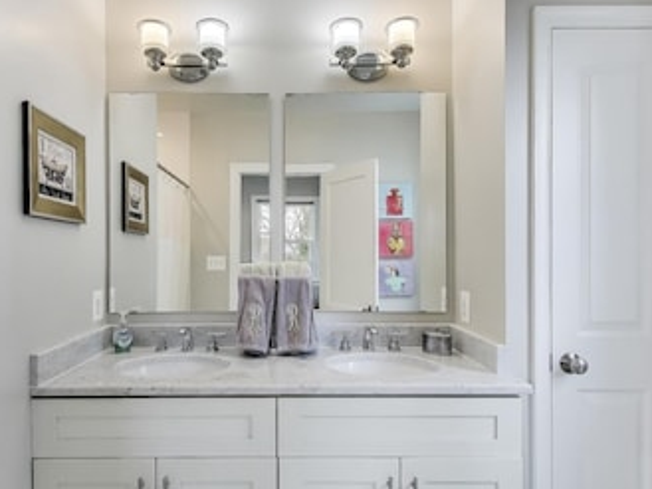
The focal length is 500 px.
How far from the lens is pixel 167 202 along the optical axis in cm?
217

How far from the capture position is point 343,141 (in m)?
2.25

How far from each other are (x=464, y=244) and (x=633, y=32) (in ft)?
2.89

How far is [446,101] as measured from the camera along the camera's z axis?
227cm

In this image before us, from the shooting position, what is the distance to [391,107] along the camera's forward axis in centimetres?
226

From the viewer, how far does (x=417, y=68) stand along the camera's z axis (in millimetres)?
2285

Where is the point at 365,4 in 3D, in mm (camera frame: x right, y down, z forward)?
(151, -1038, 2276)

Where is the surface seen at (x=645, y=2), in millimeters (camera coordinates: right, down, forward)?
(1037, -791, 1829)

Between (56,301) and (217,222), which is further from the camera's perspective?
(217,222)

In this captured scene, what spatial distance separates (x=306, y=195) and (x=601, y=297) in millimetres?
1186

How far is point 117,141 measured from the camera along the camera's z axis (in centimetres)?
214

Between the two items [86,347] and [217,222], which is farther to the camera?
[217,222]

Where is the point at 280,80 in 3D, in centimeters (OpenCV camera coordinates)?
(-22, -72, 224)

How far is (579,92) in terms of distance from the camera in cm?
179

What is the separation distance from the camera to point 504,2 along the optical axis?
1.78 metres

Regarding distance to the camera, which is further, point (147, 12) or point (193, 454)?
point (147, 12)

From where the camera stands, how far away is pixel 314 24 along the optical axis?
7.40 ft

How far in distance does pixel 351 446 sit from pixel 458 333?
764mm

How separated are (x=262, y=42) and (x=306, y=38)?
19 cm

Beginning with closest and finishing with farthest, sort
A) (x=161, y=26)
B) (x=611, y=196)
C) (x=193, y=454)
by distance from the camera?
(x=193, y=454) < (x=611, y=196) < (x=161, y=26)

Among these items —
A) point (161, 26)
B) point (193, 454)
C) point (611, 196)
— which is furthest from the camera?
point (161, 26)

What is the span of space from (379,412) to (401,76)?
1.47m

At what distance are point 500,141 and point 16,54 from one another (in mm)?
1548
